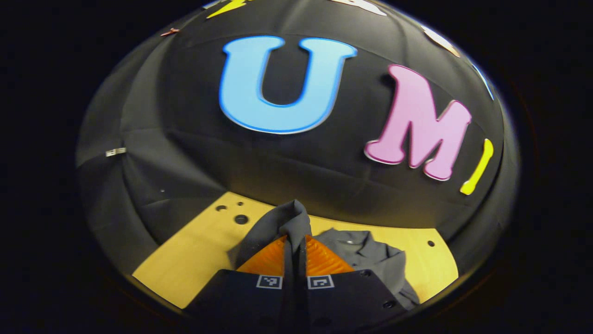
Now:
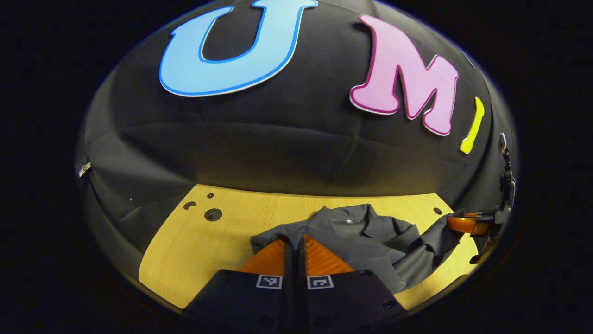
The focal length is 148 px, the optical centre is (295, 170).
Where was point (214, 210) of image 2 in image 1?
[242, 216]
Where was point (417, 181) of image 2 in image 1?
[415, 217]
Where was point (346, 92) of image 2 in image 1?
[362, 145]
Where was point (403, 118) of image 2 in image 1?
[406, 167]
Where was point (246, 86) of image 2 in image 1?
[291, 132]
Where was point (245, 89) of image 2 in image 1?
[291, 134]
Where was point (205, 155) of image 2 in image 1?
[246, 172]
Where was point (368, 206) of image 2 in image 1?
[368, 232]
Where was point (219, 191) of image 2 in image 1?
[248, 202]
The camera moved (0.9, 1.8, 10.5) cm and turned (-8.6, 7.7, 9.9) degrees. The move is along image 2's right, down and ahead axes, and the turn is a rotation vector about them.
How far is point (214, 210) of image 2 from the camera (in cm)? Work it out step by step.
Same point in image 1: (242, 216)
Lens distortion: too large to triangulate
Estimated depth ≈ 36.6 cm
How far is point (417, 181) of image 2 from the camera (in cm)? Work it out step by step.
Same point in image 1: (415, 217)
Lens distortion: too large to triangulate
Estimated depth ≈ 38.0 cm
